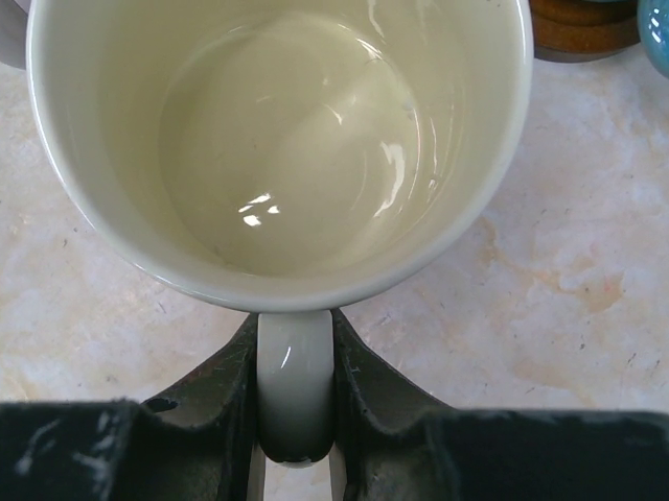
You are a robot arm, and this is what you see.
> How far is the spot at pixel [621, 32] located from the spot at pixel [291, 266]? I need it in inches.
Roughly 6.1 in.
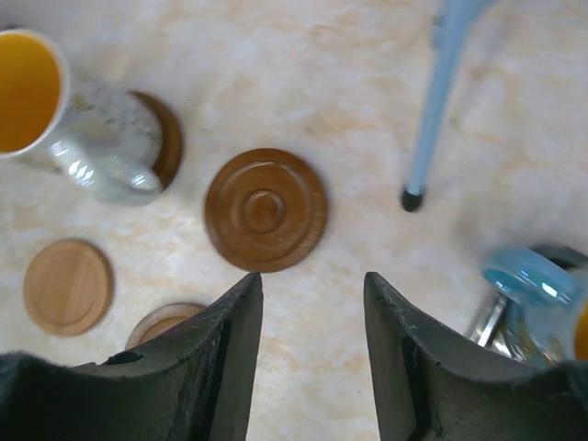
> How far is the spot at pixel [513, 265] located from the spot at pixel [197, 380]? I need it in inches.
Roughly 8.4 in.
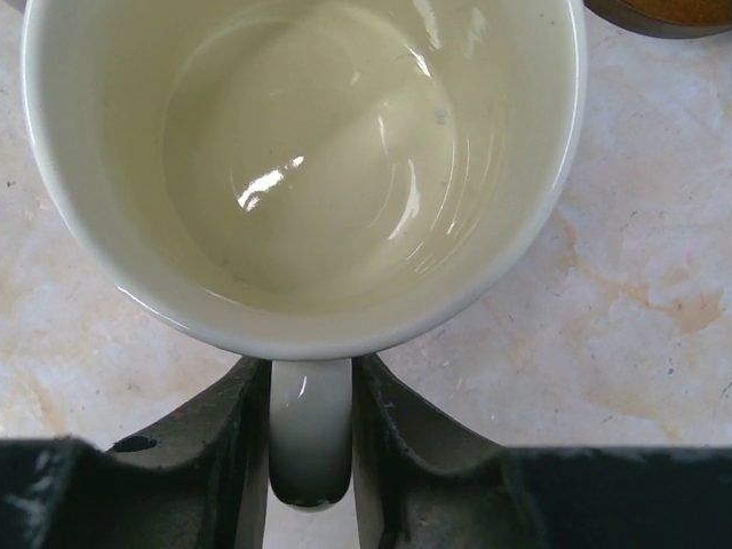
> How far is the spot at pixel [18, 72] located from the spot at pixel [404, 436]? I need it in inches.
Roughly 6.9 in.
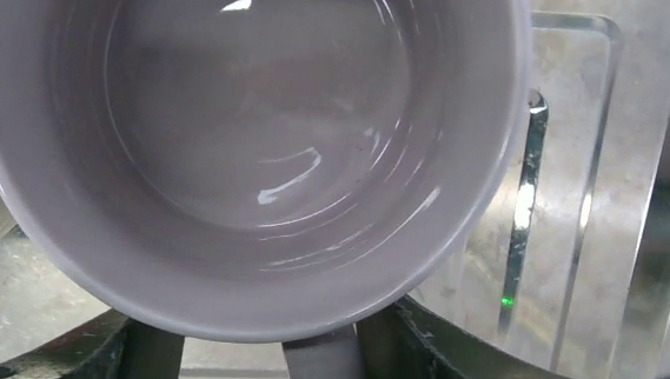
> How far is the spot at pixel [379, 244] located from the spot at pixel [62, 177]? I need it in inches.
Roughly 2.4 in.
